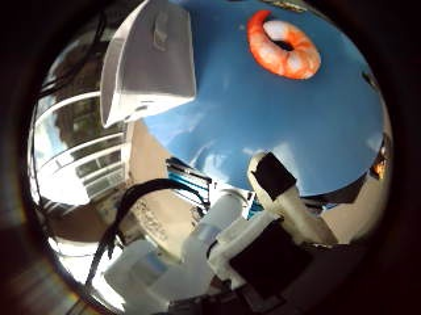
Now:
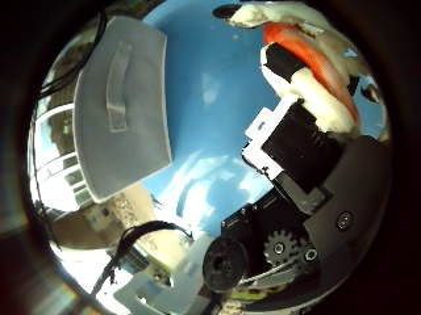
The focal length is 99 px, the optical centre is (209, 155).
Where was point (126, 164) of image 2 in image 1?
[159, 71]
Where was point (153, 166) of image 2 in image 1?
[180, 87]
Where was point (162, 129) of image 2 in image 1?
[189, 65]
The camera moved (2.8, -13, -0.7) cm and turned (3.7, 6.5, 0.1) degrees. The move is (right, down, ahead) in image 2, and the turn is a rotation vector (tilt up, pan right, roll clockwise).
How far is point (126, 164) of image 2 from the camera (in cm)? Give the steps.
Same point in image 1: (159, 71)
Lens distortion: too large to triangulate
Estimated depth ≈ 11.3 cm
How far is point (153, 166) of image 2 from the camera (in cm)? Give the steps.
Same point in image 1: (180, 87)
Lens distortion: too large to triangulate
Estimated depth ≈ 15.8 cm
